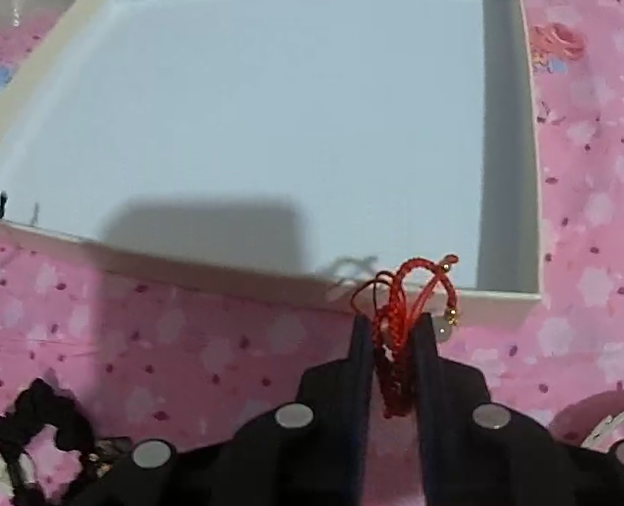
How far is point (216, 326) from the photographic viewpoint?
193mm

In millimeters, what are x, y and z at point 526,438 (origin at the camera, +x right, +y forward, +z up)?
(35, 69, -33)

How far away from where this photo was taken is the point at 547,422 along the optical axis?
147 mm

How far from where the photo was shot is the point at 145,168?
0.243m

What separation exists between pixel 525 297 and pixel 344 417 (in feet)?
0.276

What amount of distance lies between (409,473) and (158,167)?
192 mm

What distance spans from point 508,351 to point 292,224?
0.107 meters

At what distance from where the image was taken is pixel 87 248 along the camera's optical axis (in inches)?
7.53

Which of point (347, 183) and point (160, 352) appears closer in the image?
point (160, 352)

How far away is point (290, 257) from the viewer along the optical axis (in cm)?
20.1

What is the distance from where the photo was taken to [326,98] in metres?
0.241

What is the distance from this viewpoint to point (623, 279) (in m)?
0.162

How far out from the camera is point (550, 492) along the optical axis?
5.6 centimetres

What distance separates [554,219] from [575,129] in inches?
2.19

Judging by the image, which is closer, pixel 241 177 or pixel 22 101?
pixel 241 177

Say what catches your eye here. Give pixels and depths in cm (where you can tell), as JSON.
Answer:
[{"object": "black scrunchie", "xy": [36, 435], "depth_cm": 18.0}, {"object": "white tray", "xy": [237, 102], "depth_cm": 25.3}, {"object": "red string bracelet", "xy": [412, 299]}]

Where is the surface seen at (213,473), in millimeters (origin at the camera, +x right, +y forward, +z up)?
(-18, 75, -39)

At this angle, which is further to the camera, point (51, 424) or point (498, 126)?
point (498, 126)
